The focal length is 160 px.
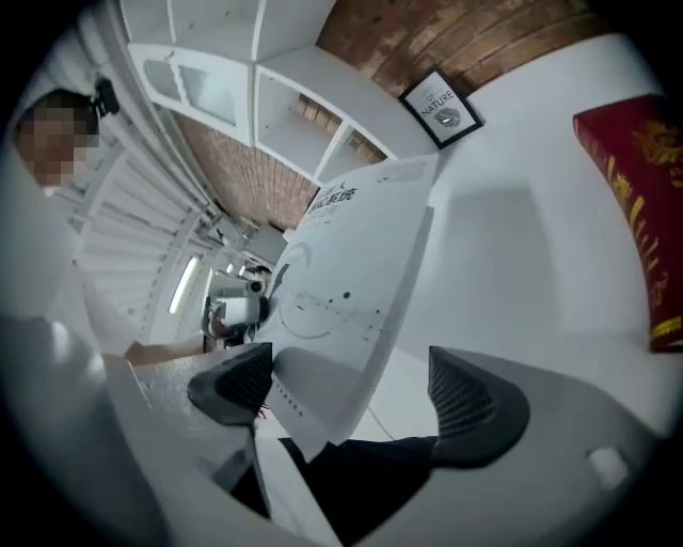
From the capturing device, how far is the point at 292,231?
205.8 cm

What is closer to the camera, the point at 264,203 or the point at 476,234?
the point at 476,234

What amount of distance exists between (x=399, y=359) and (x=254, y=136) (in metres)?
0.704

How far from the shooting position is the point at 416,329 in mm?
212

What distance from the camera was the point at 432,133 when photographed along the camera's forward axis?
1.180 feet

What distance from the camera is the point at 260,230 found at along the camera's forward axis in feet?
7.507

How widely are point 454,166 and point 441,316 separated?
1.170 ft

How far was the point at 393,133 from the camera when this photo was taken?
1.007ft

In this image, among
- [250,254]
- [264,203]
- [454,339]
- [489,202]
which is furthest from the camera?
[250,254]

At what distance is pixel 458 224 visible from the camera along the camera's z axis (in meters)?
0.232

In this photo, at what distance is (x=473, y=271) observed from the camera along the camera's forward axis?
178mm

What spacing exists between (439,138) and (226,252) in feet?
16.376

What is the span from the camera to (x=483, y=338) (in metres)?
0.135

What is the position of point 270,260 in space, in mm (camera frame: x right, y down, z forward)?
(-1127, -158, 2293)

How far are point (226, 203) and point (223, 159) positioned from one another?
1.655 m

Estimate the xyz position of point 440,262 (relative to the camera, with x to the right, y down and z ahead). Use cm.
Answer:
(14.9, -1.3, 23.3)

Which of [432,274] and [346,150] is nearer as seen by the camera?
[432,274]

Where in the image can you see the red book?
(640,203)
